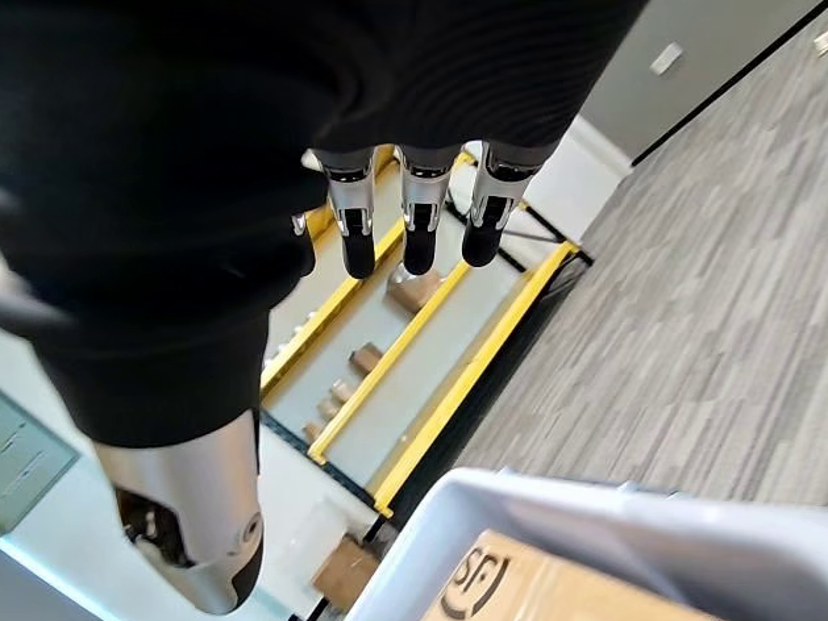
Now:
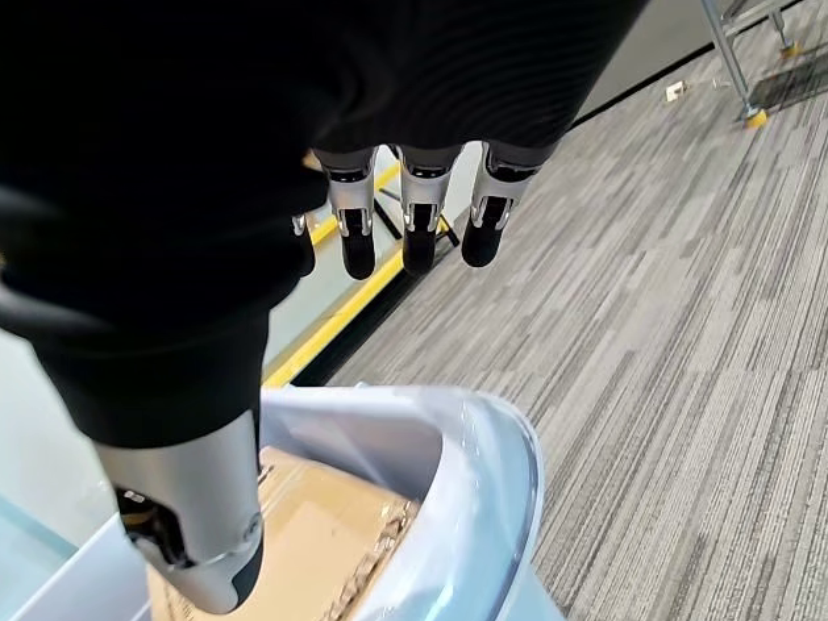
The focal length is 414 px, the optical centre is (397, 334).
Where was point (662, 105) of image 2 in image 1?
[816, 58]
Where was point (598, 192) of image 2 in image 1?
[763, 172]
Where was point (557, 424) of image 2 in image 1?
[798, 463]
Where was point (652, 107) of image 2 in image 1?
[802, 63]
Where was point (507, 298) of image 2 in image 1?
[676, 313]
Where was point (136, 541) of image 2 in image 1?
on the gripper
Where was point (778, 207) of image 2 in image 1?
out of view
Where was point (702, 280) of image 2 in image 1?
out of view
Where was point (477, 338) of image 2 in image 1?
[649, 366]
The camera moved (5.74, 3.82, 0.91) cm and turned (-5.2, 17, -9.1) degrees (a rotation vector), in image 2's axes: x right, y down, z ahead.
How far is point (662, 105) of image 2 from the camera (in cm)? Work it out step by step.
In image 1: (816, 58)
Lens distortion: too large to triangulate
Depth by eye: about 173.2 cm
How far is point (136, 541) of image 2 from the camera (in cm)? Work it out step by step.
In image 1: it moves with the camera, so can't triangulate
Depth by eye: about 7.2 cm
